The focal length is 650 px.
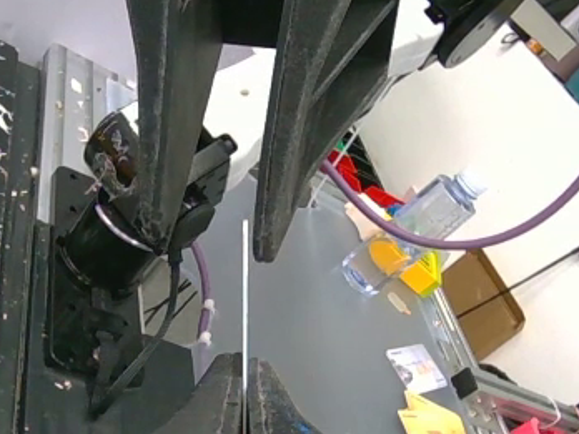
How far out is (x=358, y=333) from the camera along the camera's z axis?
0.69 m

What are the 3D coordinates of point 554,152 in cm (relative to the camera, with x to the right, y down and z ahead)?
(98.1, -23.5, 250.7)

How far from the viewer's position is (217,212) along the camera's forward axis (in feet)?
2.18

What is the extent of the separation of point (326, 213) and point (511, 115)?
206.4cm

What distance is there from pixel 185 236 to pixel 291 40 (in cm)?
28.2

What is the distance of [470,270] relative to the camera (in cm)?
260.5

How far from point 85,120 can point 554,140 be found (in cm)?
224.7

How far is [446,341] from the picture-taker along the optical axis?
32.21 inches

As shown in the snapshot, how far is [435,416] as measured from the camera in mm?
669

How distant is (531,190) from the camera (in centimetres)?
251.3

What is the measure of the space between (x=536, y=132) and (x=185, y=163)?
2617mm

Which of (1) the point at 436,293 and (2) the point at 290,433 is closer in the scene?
(2) the point at 290,433

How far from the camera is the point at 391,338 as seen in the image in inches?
28.54

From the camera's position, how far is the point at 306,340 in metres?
0.61

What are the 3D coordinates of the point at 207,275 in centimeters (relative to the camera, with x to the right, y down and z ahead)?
(-7.2, 5.1, 56.3)

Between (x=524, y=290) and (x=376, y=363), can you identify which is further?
(x=524, y=290)

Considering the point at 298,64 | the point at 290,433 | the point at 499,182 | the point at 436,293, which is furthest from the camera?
the point at 499,182

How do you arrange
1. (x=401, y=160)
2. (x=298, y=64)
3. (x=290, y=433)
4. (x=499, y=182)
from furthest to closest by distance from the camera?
(x=401, y=160) > (x=499, y=182) > (x=298, y=64) > (x=290, y=433)

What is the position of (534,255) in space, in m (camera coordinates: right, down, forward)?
(0.927, 0.148, 2.513)

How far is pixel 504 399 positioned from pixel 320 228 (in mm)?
301

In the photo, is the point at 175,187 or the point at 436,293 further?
the point at 436,293

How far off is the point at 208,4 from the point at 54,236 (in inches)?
13.30

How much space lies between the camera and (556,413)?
835 millimetres
